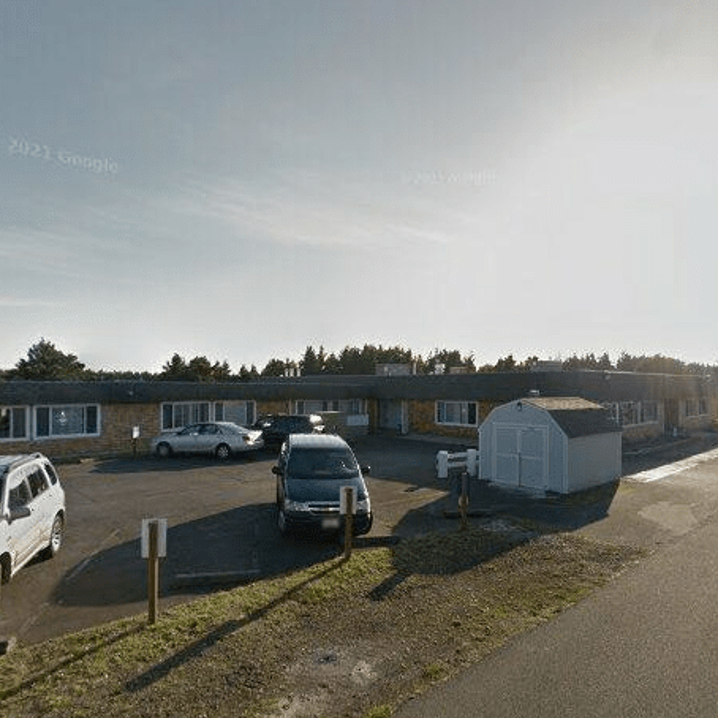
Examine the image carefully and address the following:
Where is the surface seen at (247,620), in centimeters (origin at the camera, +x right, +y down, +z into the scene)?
(-154, 367, 767)

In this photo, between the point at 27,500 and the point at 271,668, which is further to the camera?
the point at 27,500

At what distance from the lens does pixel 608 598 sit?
331 inches

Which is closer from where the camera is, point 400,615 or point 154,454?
point 400,615

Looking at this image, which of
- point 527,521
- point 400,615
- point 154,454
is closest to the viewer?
point 400,615

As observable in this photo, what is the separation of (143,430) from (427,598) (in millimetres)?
22586

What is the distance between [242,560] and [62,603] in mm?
2980

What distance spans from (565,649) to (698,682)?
4.88 feet

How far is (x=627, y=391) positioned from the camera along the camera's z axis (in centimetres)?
2804

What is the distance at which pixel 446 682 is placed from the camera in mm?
5991

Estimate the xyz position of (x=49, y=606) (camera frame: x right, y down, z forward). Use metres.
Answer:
(-4.61, 3.74, 8.46)

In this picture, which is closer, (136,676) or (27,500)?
(136,676)

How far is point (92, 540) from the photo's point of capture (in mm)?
12015

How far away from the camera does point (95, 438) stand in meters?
26.6

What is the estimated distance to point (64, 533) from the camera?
12.5m

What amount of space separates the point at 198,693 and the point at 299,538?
6020 millimetres

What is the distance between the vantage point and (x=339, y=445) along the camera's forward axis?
1358 cm

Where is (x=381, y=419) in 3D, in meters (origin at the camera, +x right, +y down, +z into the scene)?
(1.63, 4.21, 37.02)

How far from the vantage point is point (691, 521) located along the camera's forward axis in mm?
13120

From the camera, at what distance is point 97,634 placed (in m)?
7.35

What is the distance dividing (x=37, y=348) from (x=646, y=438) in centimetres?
8033

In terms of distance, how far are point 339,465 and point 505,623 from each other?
6.09 meters

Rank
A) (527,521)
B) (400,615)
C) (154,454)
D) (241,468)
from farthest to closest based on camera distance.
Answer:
(154,454) → (241,468) → (527,521) → (400,615)
